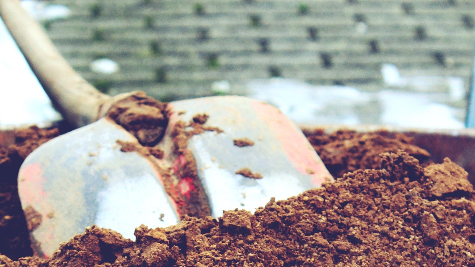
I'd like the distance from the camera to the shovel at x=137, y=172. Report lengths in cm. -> 69.6 cm.
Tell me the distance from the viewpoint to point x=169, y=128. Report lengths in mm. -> 744 mm.
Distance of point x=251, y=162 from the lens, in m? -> 0.695 m.
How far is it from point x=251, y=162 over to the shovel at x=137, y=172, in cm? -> 10.0 cm.
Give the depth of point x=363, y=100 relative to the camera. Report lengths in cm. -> 146.5 cm.
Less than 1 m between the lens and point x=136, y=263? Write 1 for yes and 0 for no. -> 1
